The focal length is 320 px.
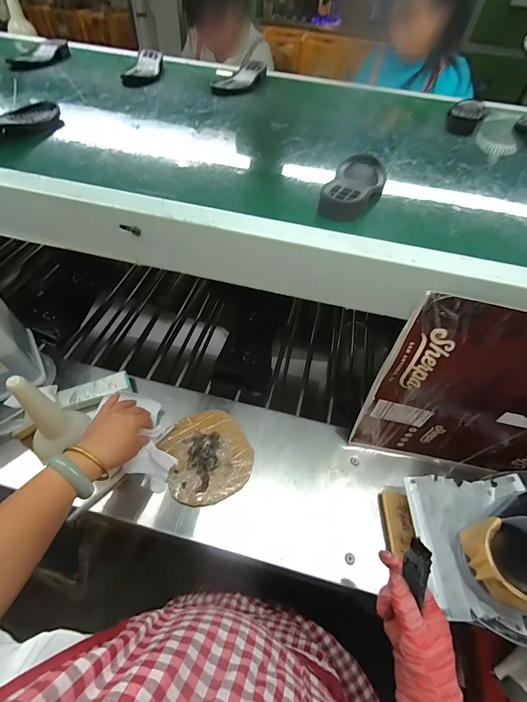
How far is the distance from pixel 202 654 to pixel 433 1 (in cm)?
155.5

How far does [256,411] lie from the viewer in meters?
0.62

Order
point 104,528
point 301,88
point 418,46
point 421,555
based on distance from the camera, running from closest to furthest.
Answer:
point 421,555 → point 104,528 → point 301,88 → point 418,46

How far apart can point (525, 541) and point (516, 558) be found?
0.088 ft

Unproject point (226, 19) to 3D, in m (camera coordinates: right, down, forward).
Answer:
(-0.153, -1.369, 1.340)

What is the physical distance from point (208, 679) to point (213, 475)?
0.956 ft

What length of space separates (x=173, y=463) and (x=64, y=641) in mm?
311

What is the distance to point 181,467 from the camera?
0.53m

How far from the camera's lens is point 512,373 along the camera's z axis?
0.40m

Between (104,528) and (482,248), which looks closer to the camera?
(482,248)

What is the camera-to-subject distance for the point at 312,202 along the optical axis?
47.0 centimetres

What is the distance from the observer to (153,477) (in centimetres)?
50.8

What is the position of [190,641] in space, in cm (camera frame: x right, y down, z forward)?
(-5.7, 22.8, 25.5)

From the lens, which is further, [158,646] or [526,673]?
[526,673]

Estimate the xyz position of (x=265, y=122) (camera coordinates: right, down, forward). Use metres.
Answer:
(0.005, -0.461, 0.654)

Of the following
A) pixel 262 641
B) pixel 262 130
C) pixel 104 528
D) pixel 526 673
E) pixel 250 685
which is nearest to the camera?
pixel 250 685

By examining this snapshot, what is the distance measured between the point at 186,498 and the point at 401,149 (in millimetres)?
720

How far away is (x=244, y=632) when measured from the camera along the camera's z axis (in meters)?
0.29

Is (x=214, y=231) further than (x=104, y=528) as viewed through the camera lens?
No

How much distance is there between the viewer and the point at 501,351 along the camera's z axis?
0.38m

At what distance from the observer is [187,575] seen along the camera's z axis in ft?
3.27

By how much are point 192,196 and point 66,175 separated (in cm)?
19.3

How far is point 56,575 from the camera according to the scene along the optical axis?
710 millimetres
